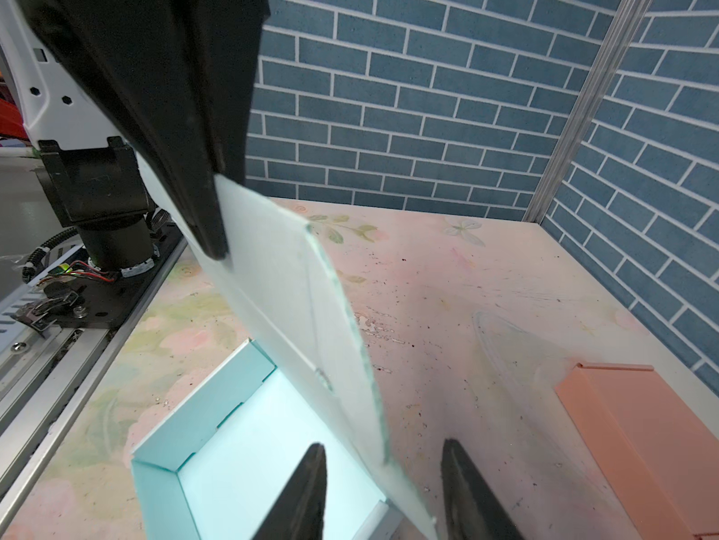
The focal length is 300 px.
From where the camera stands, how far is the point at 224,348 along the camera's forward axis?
0.34 meters

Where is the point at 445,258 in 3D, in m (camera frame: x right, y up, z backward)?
(0.157, 0.018, -0.538)

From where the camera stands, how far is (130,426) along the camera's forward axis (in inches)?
10.35

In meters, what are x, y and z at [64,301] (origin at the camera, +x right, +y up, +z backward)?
(-0.302, -0.031, -0.332)

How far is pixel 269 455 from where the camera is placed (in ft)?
0.74

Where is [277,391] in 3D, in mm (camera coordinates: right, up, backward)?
(-67, -94, -252)

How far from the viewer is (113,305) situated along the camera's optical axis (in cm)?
35.1

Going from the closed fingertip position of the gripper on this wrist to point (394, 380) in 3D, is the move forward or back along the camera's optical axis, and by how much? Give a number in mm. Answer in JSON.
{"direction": "forward", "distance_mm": 232}

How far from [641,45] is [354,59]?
0.52 meters

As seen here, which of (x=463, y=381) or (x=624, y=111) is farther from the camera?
(x=624, y=111)

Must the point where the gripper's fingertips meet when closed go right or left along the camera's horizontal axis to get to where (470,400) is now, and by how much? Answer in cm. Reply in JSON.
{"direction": "right", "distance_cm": 11.5}

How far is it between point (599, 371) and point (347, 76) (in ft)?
1.94

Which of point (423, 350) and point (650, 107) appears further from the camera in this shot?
point (650, 107)

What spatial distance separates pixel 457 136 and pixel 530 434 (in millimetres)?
564

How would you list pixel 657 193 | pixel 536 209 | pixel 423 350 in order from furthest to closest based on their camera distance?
pixel 536 209
pixel 657 193
pixel 423 350

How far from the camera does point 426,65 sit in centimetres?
58.2

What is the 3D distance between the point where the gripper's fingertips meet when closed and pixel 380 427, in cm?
4.5

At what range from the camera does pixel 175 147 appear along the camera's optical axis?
83 mm

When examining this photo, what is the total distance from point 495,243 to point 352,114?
0.38 metres

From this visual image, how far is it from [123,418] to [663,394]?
526 mm

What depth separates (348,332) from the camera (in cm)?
5.7

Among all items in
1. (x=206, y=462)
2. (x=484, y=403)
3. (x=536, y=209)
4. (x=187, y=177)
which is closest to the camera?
(x=187, y=177)

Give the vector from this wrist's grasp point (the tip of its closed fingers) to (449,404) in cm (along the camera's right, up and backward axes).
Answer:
(9.0, -7.8, -21.8)

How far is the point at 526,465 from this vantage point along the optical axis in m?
0.27

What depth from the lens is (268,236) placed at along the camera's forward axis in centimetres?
7.5

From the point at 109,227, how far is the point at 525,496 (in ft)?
1.60

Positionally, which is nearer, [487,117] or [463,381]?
[463,381]
